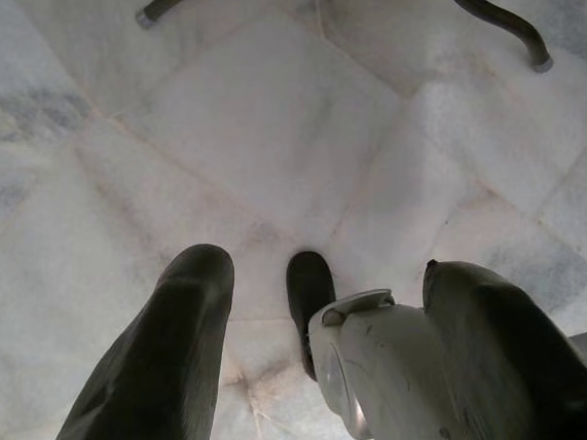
(1) Quick one: depth of the point at column 284, row 327? Roughly is fine.
Solution: 64 cm
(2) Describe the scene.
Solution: The camera looks down at a pale, marble-like tiled floor with grey and brownish veins. Two curved, dark metal legs with capped ends come in at the top edge. Dark gripper fingers are at the bottom, with a rounded black object and a worn grey part between them.
(3) Tell me the distance from the viewpoint to the floor at pixel column 267, row 134. Roughly is fine.
Solution: 65 cm
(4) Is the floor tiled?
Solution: Yes, it is.
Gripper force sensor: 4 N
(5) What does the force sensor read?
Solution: 4 N
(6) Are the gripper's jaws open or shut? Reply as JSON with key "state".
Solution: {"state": "open"}
